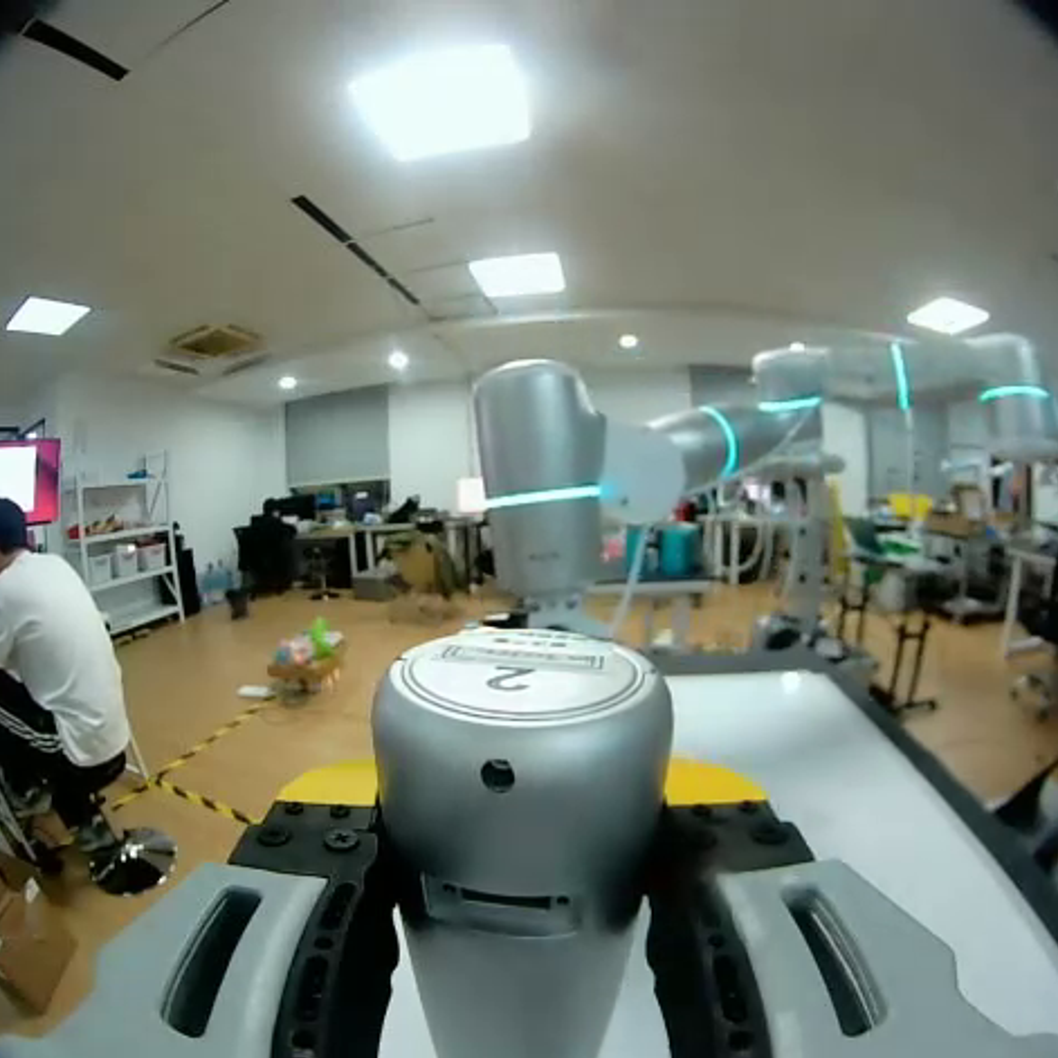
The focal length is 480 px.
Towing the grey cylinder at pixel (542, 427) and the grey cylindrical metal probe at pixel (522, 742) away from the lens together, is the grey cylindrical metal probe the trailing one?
yes
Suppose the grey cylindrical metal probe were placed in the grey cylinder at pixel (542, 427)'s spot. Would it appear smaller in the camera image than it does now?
yes
